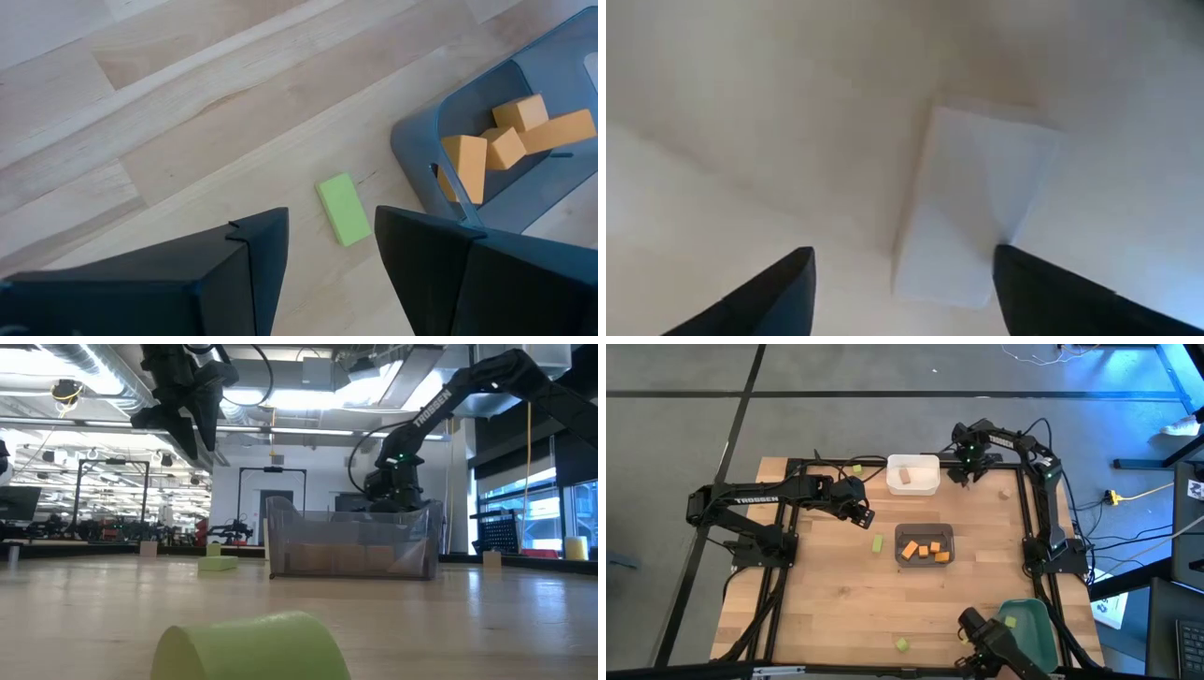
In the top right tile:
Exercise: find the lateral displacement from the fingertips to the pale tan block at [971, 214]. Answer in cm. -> I need to move sideways to line up with the pale tan block at [971, 214], and the move is 2.0 centimeters right.
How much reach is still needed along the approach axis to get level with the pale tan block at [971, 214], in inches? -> In the gripper's forward direction, the gap from the tips to the pale tan block at [971, 214] measures 0.6 inches.
